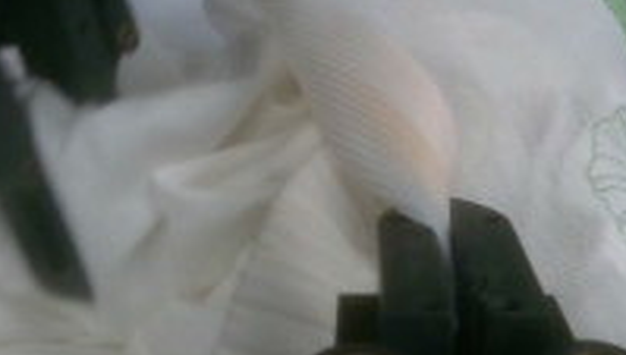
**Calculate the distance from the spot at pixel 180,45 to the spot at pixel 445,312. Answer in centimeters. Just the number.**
23.5

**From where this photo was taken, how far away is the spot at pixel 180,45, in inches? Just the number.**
11.5

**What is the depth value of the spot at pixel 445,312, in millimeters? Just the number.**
79

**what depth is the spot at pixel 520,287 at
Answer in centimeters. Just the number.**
8.1

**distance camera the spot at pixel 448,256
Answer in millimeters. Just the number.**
94

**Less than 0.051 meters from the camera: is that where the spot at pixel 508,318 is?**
No.

